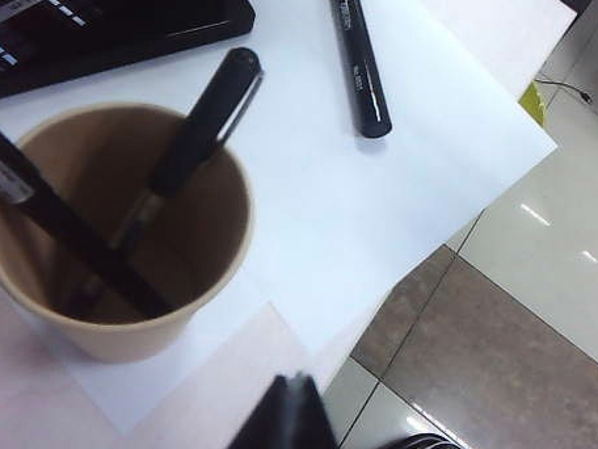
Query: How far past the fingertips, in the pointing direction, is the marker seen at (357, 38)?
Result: 10.9 inches.
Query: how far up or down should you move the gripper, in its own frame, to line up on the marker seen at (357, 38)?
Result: 1.2 inches down.
